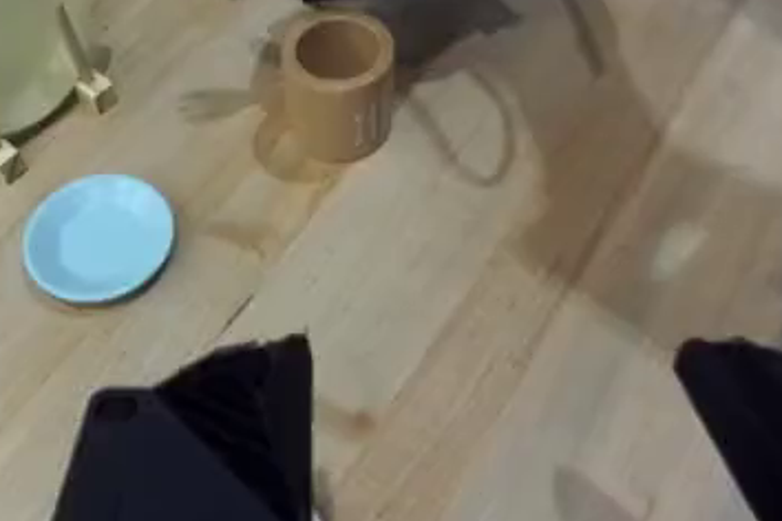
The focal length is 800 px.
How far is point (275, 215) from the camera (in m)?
0.438
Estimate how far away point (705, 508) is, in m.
0.351
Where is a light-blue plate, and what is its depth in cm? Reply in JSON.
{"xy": [96, 246], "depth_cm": 42.9}
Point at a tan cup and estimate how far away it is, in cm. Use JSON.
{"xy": [336, 47], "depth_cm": 44.0}
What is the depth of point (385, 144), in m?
0.457
